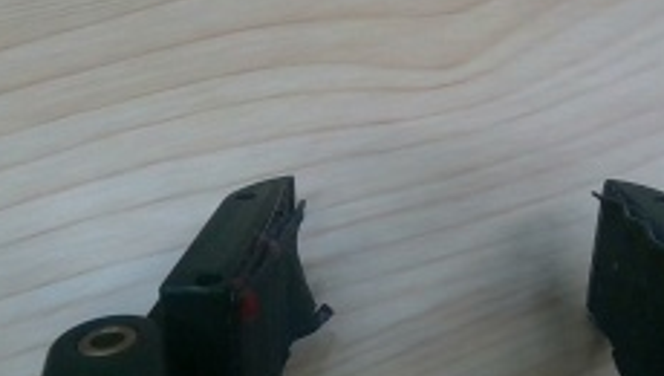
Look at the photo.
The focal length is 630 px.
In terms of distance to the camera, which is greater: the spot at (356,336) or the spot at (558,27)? Of the two, the spot at (356,336) and the spot at (558,27), the farther is the spot at (558,27).
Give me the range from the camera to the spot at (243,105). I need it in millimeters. From the lens, the spot at (243,105) is about 131 millimeters away.
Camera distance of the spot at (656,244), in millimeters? The distance between the lens and the spot at (656,244) is 72 millimeters.
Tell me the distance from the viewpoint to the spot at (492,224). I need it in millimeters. The spot at (492,224) appears at a camera distance of 115 millimeters.
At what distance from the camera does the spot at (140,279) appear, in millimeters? The depth of the spot at (140,279) is 113 millimeters.
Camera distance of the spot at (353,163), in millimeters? The spot at (353,163) sits 123 millimeters from the camera.
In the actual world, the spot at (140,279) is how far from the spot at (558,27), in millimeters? As the crow flies, the spot at (140,279) to the spot at (558,27) is 102 millimeters.
